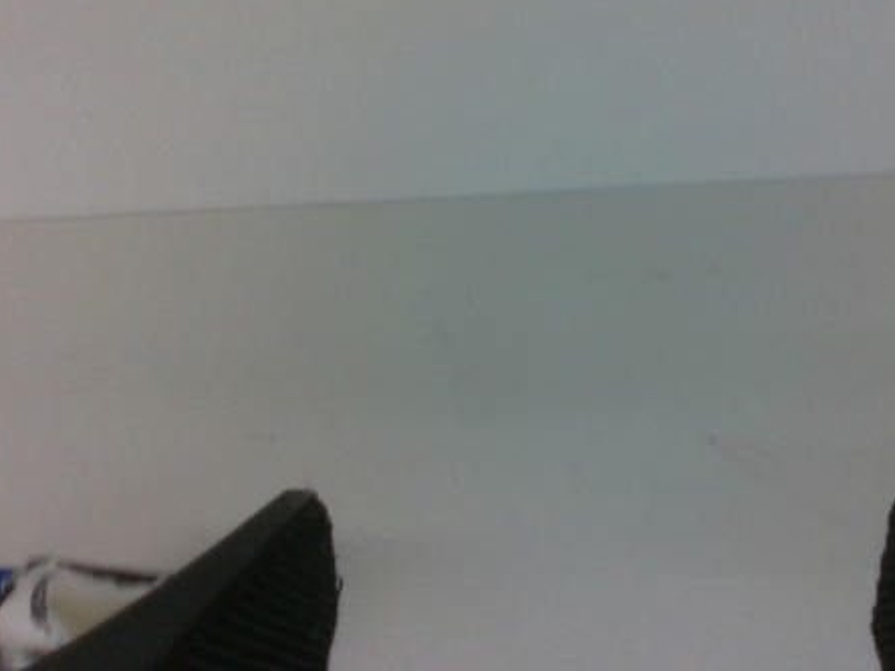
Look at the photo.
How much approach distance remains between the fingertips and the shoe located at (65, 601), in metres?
Approx. 0.212 m.
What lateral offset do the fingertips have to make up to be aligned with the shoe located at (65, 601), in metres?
0.213 m left, approximately.
